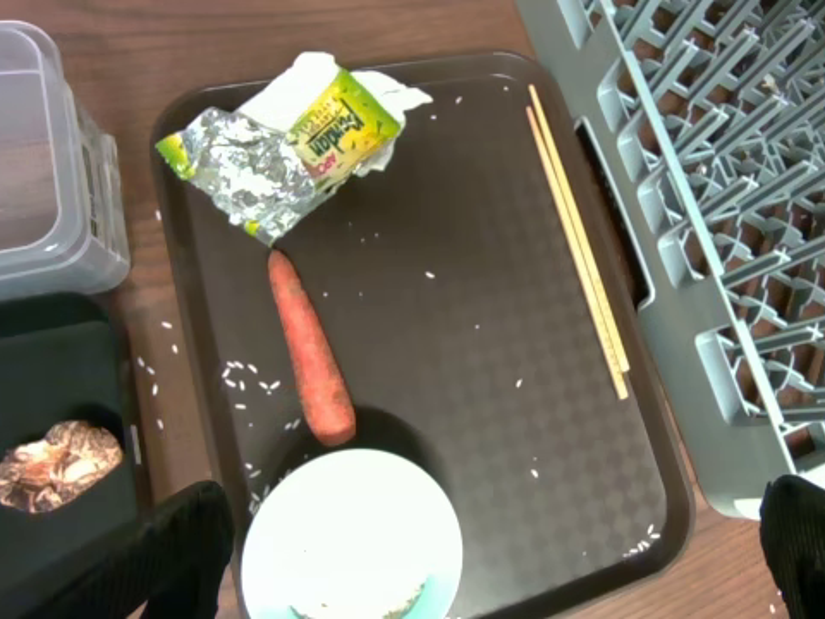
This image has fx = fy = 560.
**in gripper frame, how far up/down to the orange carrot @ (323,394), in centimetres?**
down: 12.7 centimetres

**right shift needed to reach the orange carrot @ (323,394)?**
no

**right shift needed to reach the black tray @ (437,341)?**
no

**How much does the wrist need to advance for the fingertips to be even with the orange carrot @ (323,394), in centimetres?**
~21.6 centimetres

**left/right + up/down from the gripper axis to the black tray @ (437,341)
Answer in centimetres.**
left: 4.2 centimetres, then down: 12.1 centimetres

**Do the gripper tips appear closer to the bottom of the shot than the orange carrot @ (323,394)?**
yes

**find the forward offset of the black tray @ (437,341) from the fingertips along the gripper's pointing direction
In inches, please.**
~10.8 inches

